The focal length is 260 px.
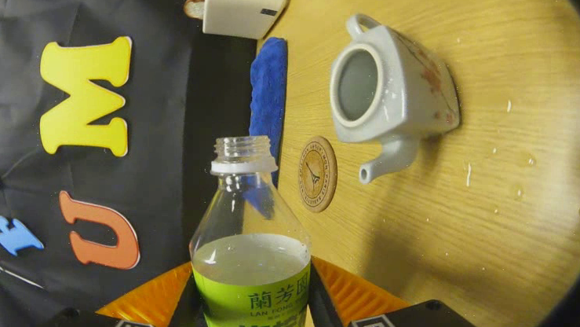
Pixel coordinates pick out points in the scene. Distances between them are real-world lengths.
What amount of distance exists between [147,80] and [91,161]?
0.279m

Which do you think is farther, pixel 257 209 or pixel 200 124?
pixel 200 124

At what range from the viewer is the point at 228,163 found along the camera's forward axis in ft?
0.351

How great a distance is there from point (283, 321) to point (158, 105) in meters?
0.555

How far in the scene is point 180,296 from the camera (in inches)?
3.44

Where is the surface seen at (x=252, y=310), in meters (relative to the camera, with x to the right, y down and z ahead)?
(-0.014, 0.075, 0.092)

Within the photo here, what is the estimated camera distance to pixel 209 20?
387 mm

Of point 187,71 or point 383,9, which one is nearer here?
point 383,9

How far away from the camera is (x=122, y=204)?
536mm

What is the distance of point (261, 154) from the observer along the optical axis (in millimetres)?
112

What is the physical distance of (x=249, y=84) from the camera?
1.906 ft

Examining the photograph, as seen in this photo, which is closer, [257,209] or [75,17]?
[257,209]

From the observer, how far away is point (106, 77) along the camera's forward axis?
43.6 centimetres

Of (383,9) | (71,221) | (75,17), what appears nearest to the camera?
(383,9)

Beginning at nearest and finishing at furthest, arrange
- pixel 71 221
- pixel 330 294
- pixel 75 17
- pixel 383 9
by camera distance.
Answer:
pixel 330 294
pixel 383 9
pixel 75 17
pixel 71 221

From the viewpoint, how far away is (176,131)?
52.7 centimetres

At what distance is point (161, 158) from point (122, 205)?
19.5 centimetres

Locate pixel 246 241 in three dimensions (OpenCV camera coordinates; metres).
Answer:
(-0.018, 0.038, 0.101)

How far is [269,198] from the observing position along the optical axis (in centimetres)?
11.2

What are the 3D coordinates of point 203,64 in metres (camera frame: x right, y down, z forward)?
(-0.196, -0.265, 0.517)

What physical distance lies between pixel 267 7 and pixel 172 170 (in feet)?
1.512

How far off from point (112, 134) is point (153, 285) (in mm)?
544

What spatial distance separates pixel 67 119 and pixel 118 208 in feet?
1.005
